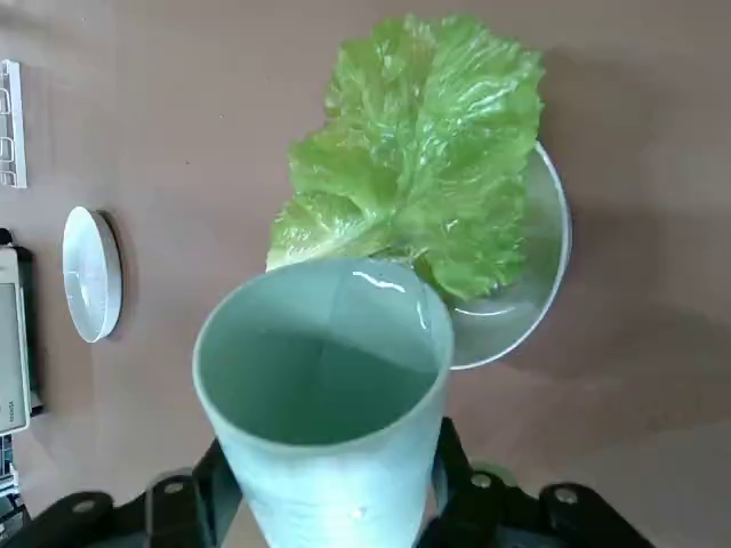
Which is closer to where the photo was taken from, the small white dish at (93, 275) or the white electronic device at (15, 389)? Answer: small white dish
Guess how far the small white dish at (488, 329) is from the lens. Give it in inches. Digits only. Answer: 7.5
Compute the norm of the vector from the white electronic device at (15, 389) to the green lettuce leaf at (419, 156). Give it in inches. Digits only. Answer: 38.7
